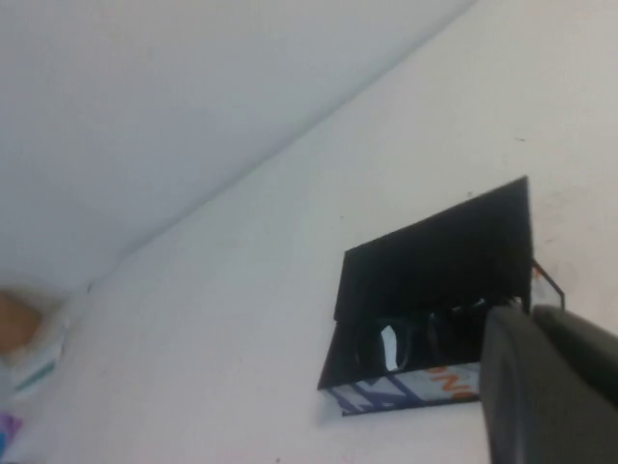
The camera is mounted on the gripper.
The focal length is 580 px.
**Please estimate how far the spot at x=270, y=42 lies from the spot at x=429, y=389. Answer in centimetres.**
57.0 centimetres

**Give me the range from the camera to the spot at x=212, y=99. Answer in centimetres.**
87.2 centimetres

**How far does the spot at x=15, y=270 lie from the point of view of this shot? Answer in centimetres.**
117.4 centimetres

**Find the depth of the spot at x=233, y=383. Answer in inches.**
23.0 inches

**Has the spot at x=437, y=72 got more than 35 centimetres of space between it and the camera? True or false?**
true

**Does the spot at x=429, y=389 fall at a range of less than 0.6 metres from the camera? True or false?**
true

